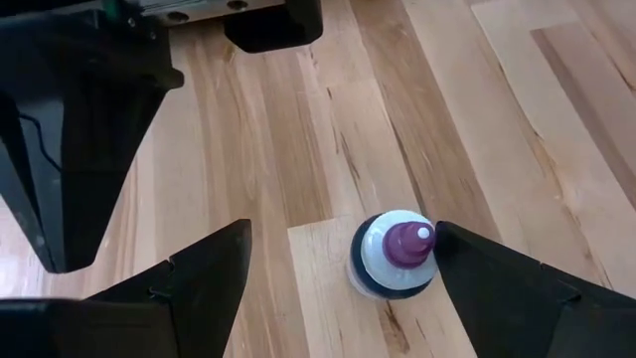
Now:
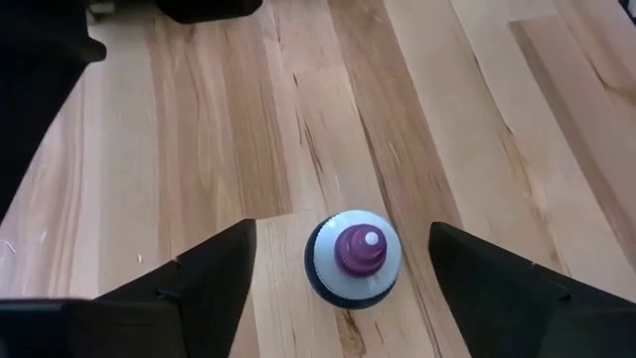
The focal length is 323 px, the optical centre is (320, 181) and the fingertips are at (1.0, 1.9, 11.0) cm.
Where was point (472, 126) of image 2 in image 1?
[501, 132]
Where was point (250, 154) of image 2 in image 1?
[291, 164]
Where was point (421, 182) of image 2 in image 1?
[454, 185]
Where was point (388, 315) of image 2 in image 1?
[427, 313]
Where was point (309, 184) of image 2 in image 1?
[347, 191]
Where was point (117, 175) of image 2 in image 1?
[169, 188]
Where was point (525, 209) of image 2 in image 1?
[557, 210]
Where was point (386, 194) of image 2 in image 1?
[420, 198]
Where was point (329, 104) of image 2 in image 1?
[362, 115]
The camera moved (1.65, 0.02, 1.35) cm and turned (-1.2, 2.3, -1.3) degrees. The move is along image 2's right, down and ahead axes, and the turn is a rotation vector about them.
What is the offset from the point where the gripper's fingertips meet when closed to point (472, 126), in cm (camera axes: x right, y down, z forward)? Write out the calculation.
In image 1: (501, 132)
Lens distortion: small, but the point shifts too little to triangulate reliably
Depth by eye ≈ 21.8 cm
Right of the camera = (x − centre x) × depth / focal length = (472 − 320) × 21.8 / 323 = 10.3 cm
Down from the camera = (y − centre y) × depth / focal length = (126 − 181) × 21.8 / 323 = -3.7 cm
Offset = (right, down, depth) − fingertips = (10.3, -3.7, 21.8) − (1.0, 1.9, 11.0) = (9.3, -5.6, 10.8) cm
Would closing now pinch that exact spot? no
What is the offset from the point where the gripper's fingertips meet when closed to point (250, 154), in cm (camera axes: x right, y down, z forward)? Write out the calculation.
In image 1: (291, 164)
Lens distortion: small
Corrected for the turn = (291, 164) rotated by (1.2, -2.3, 1.3) degrees = (278, 156)
Shift in x = 278 − 250 = 28 px
Pixels from centre = 278 − 320 = -42 px
Depth = (focal length × move right − pixels from centre × move ahead) / shift = (323 × 1.65 − (-42) × 1.35) / 28 = (532.95 − (-56.7)) / 28 = 589.65 / 28 = 21.1 cm
Right of the camera = (x − centre x) × depth / focal length = (250 − 320) × 21.1 / 323 = -4.6 cm
Down from the camera = (y − centre y) × depth / focal length = (154 − 181) × 21.1 / 323 = -1.8 cm
Offset = (right, down, depth) − fingertips = (-4.6, -1.8, 21.1) − (1.0, 1.9, 11.0) = (-5.6, -3.7, 10.1) cm
Would closing now pinch that exact spot? no
